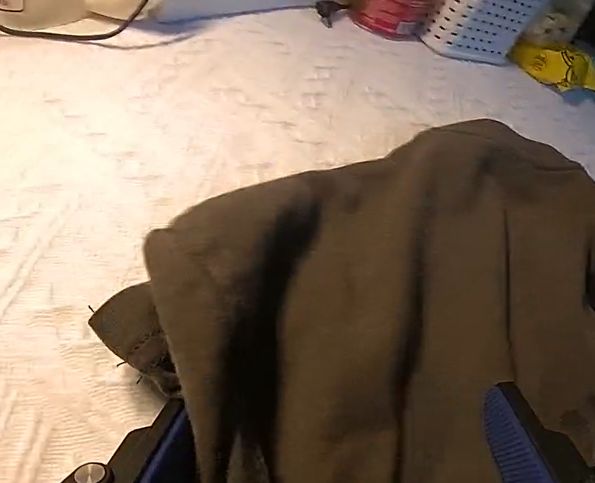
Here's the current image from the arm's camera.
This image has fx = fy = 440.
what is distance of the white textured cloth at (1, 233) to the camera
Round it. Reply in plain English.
The white textured cloth at (1, 233) appears at a camera distance of 5 in.
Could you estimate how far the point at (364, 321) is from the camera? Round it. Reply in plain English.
From the lens, the point at (364, 321) is about 5 in away.
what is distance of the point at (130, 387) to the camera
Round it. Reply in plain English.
From where the picture was taken, the point at (130, 387) is about 5 in away.
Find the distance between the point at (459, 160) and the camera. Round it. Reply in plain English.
The distance from the camera to the point at (459, 160) is 7 in.
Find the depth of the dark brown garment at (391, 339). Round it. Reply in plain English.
Along the camera's viewing axis, the dark brown garment at (391, 339) is 5 in out.
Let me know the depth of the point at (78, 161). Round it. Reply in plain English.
Along the camera's viewing axis, the point at (78, 161) is 6 in out.
